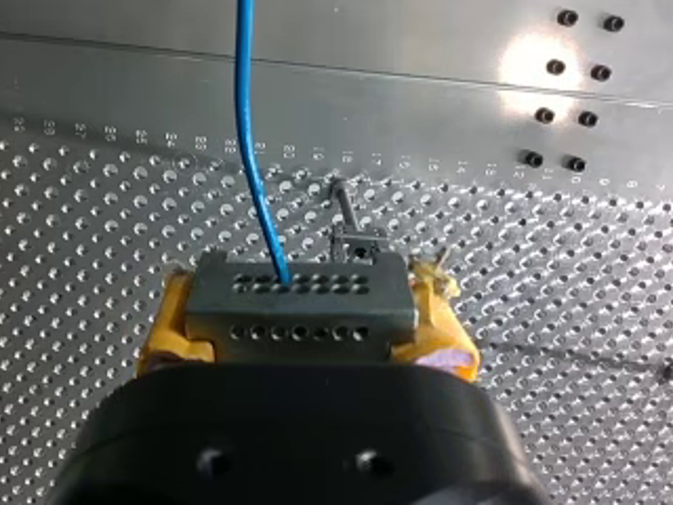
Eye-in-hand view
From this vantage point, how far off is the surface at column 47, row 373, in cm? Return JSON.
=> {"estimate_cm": 50}
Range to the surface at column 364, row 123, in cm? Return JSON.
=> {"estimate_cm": 44}
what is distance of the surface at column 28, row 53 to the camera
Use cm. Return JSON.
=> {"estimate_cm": 42}
